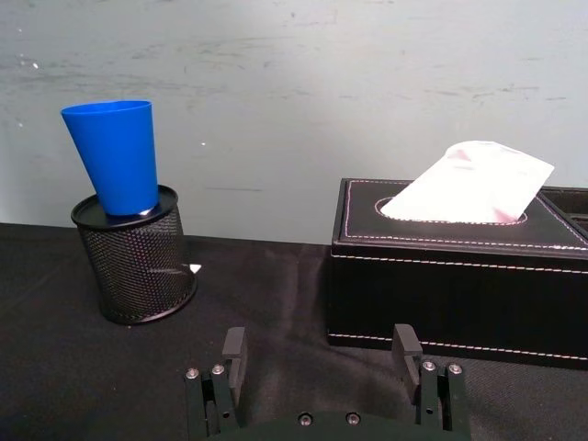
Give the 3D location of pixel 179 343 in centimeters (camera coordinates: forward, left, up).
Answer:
(29.1, 9.2, -9.9)

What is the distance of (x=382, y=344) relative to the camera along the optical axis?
0.277 metres

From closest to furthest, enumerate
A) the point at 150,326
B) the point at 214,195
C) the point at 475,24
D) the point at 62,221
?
the point at 150,326 < the point at 475,24 < the point at 214,195 < the point at 62,221

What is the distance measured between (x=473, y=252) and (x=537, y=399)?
10.9 centimetres

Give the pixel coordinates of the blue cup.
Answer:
(116, 156)

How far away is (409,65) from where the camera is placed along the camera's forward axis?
55.5cm

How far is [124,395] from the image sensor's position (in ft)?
0.817

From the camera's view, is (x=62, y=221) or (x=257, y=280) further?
(x=62, y=221)

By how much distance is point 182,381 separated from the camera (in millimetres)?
258

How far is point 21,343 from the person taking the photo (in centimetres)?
29.6

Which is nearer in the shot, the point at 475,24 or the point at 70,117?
the point at 70,117

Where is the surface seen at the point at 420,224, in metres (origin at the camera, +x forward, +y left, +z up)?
(0.270, -0.095, -0.003)

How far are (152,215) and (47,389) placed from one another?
143 mm

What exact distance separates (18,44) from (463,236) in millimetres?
827

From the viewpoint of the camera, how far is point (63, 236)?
0.458 metres

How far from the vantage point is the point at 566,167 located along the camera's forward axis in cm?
58.0

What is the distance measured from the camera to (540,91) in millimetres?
537

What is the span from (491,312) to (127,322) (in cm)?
28.8

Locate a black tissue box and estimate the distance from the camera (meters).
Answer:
[459,277], 0.240 meters
